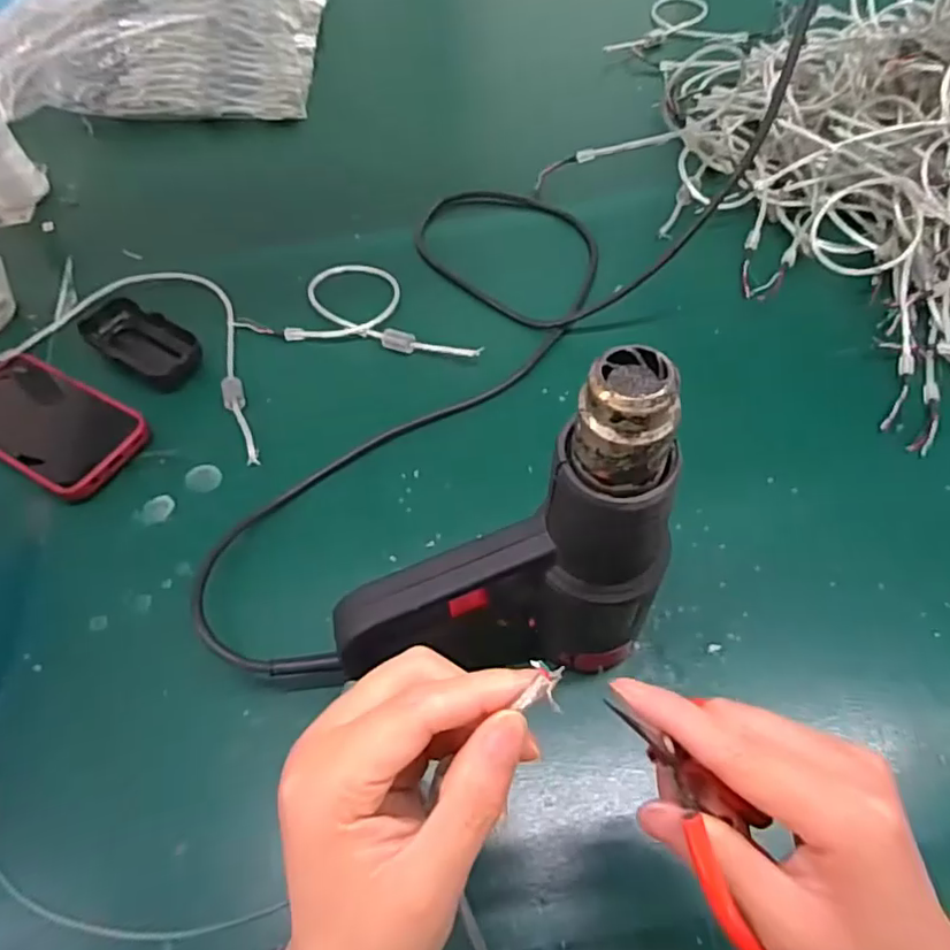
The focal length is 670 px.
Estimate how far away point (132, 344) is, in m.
0.555
